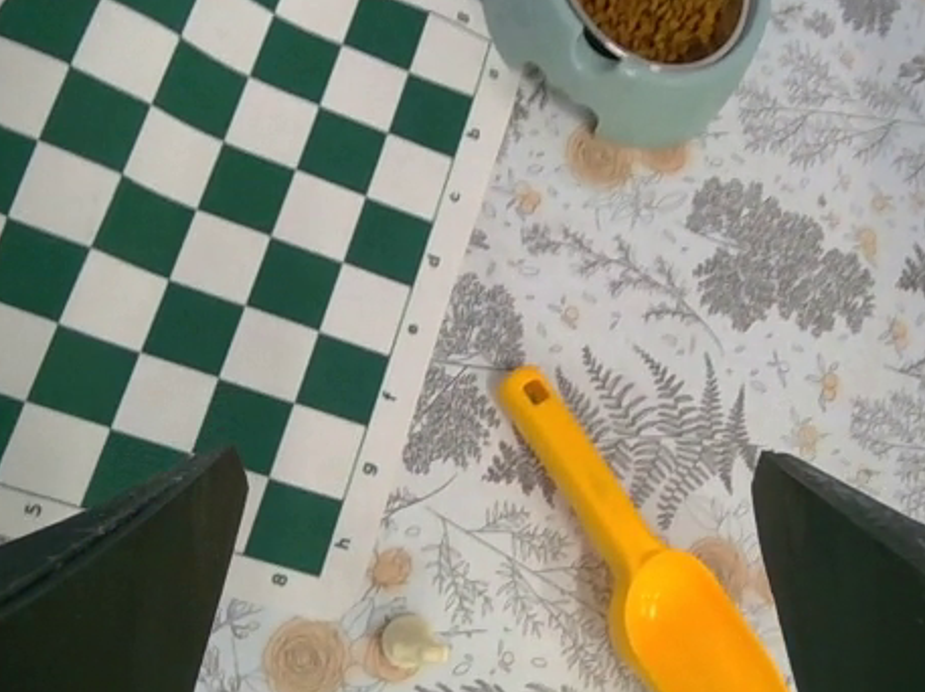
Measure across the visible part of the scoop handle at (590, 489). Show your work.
Physical size: about 10.9 cm
Opposite edges: (512, 375), (640, 562)
Size in pixels = sqrt((640 - 512)^2 + (562 - 375)^2) = 227 px
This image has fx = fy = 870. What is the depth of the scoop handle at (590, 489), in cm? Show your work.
Depth = focal length * physical size / size in pixels = 870 * 10.9 / 227 = 41.8 cm
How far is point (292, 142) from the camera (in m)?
0.44
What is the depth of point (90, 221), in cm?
39.6
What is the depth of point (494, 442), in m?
0.45
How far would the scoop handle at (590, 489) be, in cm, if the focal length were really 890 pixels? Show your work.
Depth = focal length * physical size / size in pixels = 890 * 10.9 / 227 = 42.7 cm
